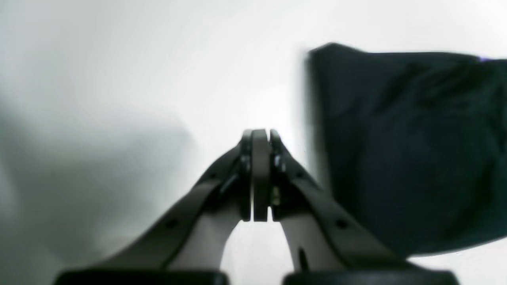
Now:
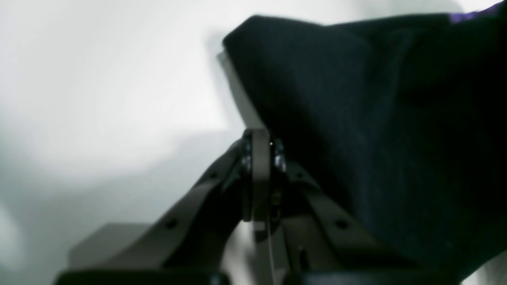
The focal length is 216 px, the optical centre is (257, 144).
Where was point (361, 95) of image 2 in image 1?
[419, 101]
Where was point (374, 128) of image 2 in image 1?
[426, 122]
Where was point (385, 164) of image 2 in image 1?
[431, 146]
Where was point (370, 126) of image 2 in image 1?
[423, 121]
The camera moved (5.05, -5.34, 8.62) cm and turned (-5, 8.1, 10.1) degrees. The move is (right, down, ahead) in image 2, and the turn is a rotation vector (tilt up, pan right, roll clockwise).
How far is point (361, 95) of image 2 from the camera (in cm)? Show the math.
Same point in image 1: (419, 101)
Lens distortion: small
Corrected for the turn = (419, 101) rotated by (5, -8.1, -10.1) degrees = (368, 62)
Disparity in y = 62 − 95 = -33 px
Pixels from centre = 62 − 144 = -82 px
Depth = (focal length × move down − pixels from centre × move ahead) ÷ disparity = (216 × (-5.34) − (-82) × 8.62) ÷ (-33) = (-1153.44 − (-706.84)) ÷ (-33) = -446.6 ÷ (-33) = 13.5 cm
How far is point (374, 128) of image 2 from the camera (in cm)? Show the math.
Same point in image 1: (426, 122)
Lens distortion: small
Corrected for the turn = (426, 122) rotated by (5, -8.1, -10.1) degrees = (377, 81)
Disparity in y = 81 − 128 = -47 px
Pixels from centre = 81 − 144 = -63 px
Depth = (focal length × move down − pixels from centre × move ahead) ÷ disparity = (216 × (-5.34) − (-63) × 8.62) ÷ (-47) = (-1153.44 − (-543.06)) ÷ (-47) = -610.38 ÷ (-47) = 13.0 cm
